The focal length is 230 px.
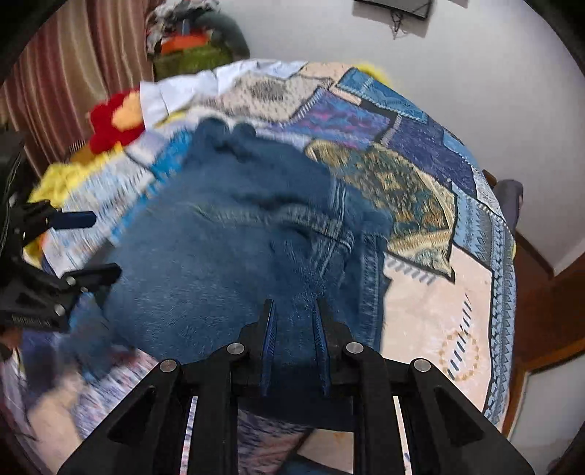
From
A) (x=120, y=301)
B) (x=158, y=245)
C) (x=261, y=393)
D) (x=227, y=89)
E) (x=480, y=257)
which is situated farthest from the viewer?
(x=227, y=89)

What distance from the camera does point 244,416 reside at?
0.13 meters

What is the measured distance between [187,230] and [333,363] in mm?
148

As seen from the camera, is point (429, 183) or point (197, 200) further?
point (429, 183)

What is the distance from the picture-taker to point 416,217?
0.839ft

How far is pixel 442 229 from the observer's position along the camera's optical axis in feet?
0.85

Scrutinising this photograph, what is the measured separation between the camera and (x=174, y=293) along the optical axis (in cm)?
13.0

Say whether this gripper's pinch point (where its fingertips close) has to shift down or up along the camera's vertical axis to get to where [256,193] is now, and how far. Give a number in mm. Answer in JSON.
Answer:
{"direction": "up", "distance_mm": 81}

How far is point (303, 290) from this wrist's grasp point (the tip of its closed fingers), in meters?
0.01

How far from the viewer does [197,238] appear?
160mm

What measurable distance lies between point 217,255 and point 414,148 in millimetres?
388

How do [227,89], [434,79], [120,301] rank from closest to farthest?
[120,301]
[227,89]
[434,79]

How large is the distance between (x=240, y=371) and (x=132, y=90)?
794 millimetres

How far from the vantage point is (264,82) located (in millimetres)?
484

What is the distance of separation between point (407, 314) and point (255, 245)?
16.3cm

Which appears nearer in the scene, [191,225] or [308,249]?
[308,249]

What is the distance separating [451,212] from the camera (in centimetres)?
27.4

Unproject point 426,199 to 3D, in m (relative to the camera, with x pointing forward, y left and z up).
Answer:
(0.272, -0.185, 0.066)

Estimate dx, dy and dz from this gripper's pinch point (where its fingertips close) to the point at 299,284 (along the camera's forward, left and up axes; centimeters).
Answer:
(0.8, -0.2, 1.3)

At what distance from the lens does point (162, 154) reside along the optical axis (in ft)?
1.13

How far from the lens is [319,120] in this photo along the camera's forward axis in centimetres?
43.7

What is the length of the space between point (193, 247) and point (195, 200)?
0.189 feet

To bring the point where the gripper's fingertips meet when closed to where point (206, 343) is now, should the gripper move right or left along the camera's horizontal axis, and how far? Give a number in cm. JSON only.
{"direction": "left", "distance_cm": 5.3}

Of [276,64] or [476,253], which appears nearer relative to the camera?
[476,253]

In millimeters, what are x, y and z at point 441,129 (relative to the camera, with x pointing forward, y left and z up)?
(436, -385, 309)

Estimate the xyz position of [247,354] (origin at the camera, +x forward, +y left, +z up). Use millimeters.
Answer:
(70, 16, -37)

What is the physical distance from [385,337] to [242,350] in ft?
0.54
